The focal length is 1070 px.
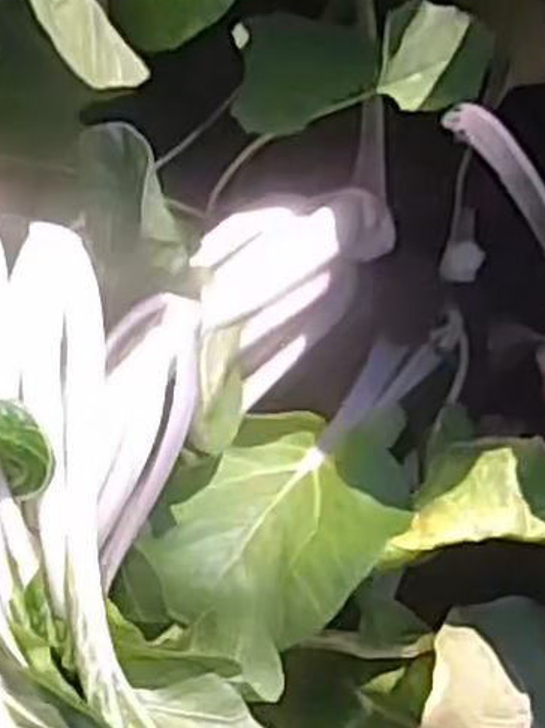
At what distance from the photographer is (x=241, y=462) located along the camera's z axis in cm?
41.1

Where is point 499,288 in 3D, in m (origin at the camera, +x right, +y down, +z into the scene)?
(0.099, -0.031, 0.499)

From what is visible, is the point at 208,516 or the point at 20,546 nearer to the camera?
the point at 20,546

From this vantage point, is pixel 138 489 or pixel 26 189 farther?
pixel 26 189

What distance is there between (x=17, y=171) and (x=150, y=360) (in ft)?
0.415

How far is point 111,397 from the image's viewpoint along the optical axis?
0.334 m

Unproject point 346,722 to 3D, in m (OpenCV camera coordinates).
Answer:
(0.031, 0.147, 0.428)

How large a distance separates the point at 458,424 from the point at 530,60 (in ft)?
0.563

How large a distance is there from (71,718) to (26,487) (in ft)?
0.230

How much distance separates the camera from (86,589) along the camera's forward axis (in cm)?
32.1

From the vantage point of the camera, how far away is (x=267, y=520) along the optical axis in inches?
15.45

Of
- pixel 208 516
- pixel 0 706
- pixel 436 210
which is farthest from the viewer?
pixel 436 210

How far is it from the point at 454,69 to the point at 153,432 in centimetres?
18.9

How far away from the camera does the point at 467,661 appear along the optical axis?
39.8 cm

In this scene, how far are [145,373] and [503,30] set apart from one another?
0.256 metres

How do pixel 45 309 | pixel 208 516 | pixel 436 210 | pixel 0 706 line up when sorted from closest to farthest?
1. pixel 0 706
2. pixel 45 309
3. pixel 208 516
4. pixel 436 210

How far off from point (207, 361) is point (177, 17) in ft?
0.380

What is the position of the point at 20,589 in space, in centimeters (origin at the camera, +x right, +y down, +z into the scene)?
(-7.6, 6.8, 31.3)

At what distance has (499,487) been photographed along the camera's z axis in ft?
1.244

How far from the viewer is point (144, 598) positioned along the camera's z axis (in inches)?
14.57

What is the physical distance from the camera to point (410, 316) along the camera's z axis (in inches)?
19.61

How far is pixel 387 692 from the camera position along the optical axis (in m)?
0.415

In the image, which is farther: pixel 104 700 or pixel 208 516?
pixel 208 516
